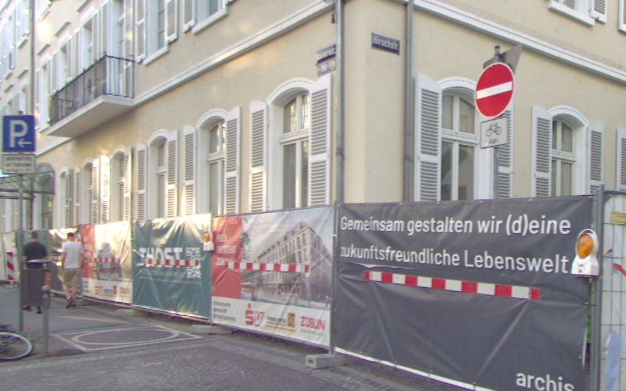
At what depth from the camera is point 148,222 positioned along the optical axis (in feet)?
41.8

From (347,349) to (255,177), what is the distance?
4.07 m

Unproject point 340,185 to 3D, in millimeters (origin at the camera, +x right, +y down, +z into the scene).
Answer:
(388, -125, 8571)

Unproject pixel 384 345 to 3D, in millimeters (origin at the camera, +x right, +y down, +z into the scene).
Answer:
(808, 1625, 6831)

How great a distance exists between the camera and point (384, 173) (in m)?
8.54

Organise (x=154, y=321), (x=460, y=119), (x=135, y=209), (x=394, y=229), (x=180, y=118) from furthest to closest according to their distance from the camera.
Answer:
(x=135, y=209) > (x=180, y=118) > (x=154, y=321) > (x=460, y=119) > (x=394, y=229)

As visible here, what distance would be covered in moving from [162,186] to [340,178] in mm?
7225

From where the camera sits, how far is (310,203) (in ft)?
30.4

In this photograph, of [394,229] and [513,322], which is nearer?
[513,322]

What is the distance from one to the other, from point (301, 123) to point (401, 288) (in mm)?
4019

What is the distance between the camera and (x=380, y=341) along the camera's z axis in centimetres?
685

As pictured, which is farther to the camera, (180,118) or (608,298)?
(180,118)

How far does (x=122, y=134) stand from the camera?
52.9 feet

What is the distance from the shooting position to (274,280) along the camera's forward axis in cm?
895

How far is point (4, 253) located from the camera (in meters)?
22.7

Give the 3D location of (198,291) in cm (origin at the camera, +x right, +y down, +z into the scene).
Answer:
(-204, 165, 1096)

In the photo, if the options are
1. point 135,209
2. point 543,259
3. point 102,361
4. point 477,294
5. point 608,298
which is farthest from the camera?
point 135,209

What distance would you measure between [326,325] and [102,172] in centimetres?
1133

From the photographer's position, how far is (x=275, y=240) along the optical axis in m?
9.01

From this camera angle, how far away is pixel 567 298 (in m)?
5.09

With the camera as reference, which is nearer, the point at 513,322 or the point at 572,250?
the point at 572,250

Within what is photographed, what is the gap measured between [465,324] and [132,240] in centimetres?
911

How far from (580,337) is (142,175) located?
11.8 m
